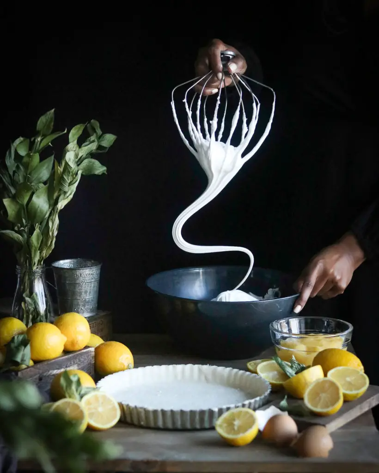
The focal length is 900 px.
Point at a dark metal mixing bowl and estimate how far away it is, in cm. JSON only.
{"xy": [220, 317], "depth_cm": 143.1}
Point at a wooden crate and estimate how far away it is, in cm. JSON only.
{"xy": [58, 366], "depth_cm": 129.8}
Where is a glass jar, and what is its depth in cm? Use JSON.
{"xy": [32, 296], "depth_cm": 143.0}
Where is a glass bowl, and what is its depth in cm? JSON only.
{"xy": [308, 336], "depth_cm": 137.2}
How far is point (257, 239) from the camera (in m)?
1.782
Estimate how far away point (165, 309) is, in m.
1.477
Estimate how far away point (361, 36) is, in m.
1.650
